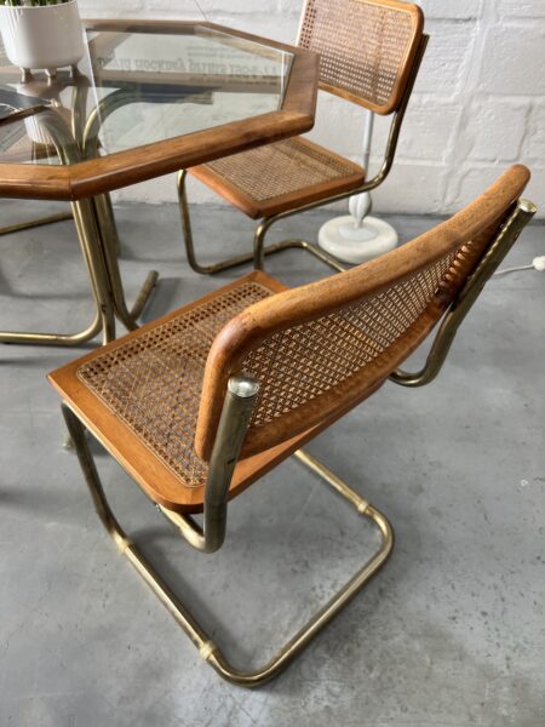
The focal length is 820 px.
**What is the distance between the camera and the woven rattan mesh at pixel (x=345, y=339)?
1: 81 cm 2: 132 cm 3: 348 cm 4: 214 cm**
1

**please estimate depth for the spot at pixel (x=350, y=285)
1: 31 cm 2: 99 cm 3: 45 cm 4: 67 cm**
4

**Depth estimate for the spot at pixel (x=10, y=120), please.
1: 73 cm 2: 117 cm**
2

